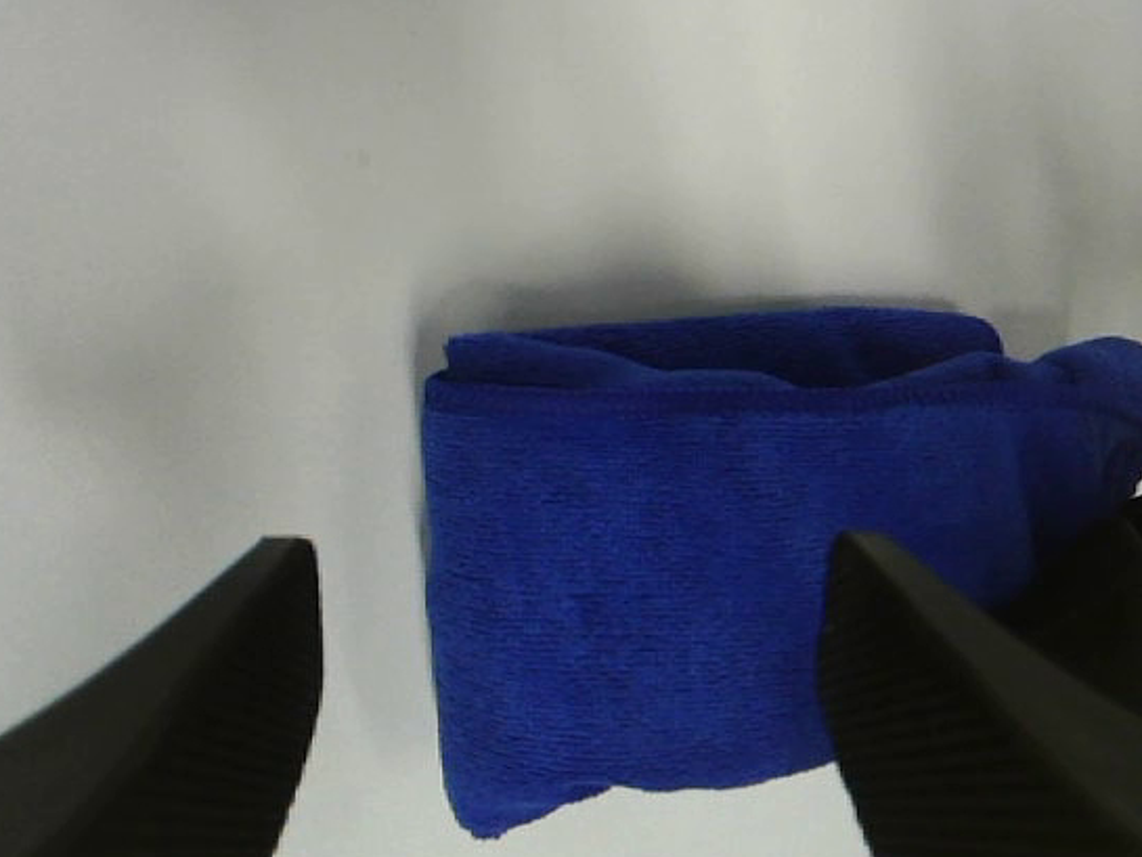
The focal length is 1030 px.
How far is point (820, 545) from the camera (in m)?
0.221
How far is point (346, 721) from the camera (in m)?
0.245
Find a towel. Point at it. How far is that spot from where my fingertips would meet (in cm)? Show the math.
Where the fingertips would meet: at (569, 609), depth ≈ 12.1 cm
Towel: at (642, 487), depth ≈ 21.2 cm
Forward = object depth - fingertip depth = 21.2 - 12.1 = 9.1 cm
Right of the fingertips ≈ 1.5 cm
Down from the fingertips ≈ -0.1 cm
Distance = sqrt(forward^2 + right^2 + down^2) = sqrt(9.1^2 + 1.5^2 + (-0.1)^2) = 9.2 cm
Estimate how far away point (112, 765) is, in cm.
7.3
